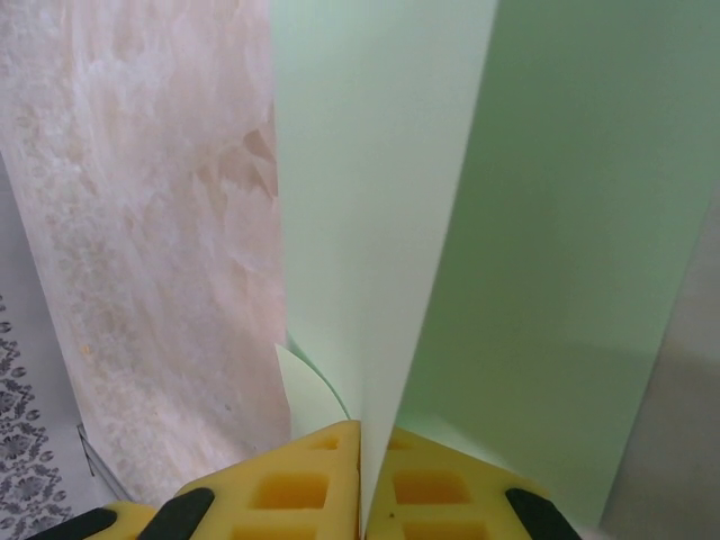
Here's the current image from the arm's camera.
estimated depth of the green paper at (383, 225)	0.104 m.
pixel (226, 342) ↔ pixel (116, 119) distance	0.117 m.
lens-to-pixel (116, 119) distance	0.202 m.
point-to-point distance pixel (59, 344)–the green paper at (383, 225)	0.585 m.
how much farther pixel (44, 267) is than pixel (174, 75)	0.290 m.
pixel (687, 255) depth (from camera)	0.062 m.
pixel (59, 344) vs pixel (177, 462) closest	Pixel (177, 462).
